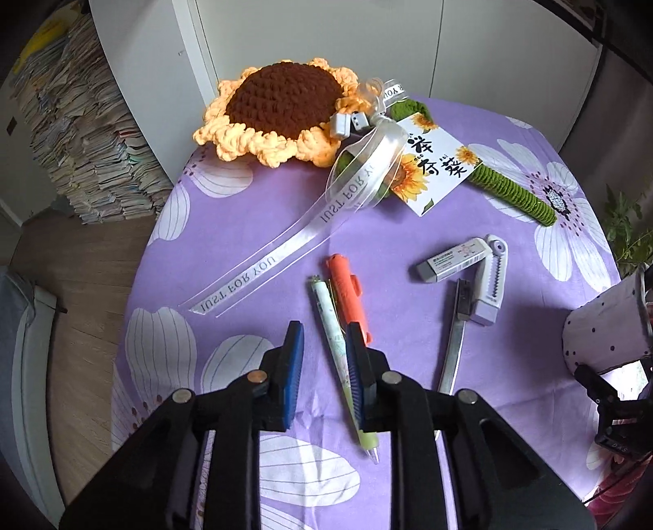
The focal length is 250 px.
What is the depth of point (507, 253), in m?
0.172
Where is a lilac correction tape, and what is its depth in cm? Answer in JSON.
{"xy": [490, 281], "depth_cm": 16.2}
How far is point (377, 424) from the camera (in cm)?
6.6
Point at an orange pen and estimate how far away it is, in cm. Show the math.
Location: (347, 293)
Edge pixels: (337, 303), (361, 296)
Size in the image = √((361 − 337)² + (303 − 296)²) = 25 px
Real size ≈ 1.7 cm
Depth = focal length × real size / size in the image = 250 × 1.7 / 25 = 17.0 cm
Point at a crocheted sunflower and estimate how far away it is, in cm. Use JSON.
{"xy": [282, 110], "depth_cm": 20.4}
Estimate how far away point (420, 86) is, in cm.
46.7
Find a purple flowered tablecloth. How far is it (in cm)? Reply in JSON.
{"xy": [245, 228], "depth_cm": 21.1}
